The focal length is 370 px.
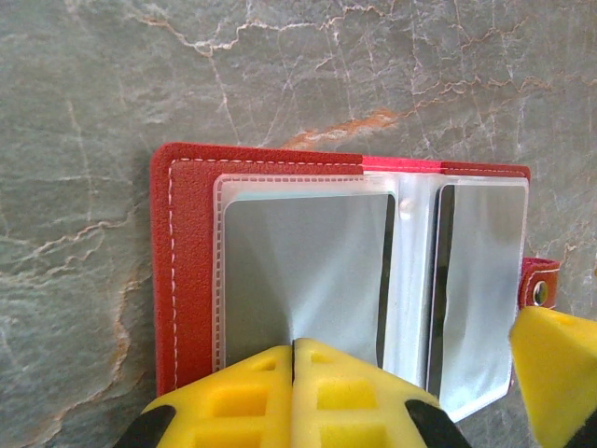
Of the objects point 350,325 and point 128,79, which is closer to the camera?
point 128,79

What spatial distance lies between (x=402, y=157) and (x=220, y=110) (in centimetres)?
6.4

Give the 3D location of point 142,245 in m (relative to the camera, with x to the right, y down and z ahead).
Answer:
(-0.033, 0.005, 0.080)

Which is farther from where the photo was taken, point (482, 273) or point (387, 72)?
point (482, 273)

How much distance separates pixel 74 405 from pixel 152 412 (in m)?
0.027

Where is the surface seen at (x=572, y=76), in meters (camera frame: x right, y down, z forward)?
(0.142, -0.076, 0.185)

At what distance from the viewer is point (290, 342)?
0.098 metres

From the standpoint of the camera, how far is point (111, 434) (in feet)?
0.262

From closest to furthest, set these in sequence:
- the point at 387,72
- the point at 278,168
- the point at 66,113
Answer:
the point at 66,113 → the point at 278,168 → the point at 387,72

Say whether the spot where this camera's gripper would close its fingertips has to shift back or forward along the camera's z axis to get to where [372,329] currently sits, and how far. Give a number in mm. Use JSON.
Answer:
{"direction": "forward", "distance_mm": 21}

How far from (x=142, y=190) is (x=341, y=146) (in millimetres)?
57

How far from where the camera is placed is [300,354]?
81 millimetres

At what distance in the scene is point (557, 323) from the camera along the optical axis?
0.352ft

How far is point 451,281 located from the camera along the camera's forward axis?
13.4cm

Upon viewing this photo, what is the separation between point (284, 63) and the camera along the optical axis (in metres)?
0.094

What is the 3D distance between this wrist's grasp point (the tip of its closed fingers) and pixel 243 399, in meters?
0.024

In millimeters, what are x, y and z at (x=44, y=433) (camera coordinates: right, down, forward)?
(-50, 42, 73)

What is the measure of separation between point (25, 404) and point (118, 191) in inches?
1.77

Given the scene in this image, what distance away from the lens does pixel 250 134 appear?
0.091 meters

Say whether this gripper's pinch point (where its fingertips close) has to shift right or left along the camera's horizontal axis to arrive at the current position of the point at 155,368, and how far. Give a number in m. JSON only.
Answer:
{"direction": "left", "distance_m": 0.033}

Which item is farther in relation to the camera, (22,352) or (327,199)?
(327,199)

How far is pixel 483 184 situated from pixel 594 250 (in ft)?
0.477

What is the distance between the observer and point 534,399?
10.7cm

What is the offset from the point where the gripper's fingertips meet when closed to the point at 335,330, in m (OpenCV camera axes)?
(0.011, -0.004, 0.013)

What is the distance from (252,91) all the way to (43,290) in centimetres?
6.3

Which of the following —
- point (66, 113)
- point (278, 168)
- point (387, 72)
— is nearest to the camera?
point (66, 113)

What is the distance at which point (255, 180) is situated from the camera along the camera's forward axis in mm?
89
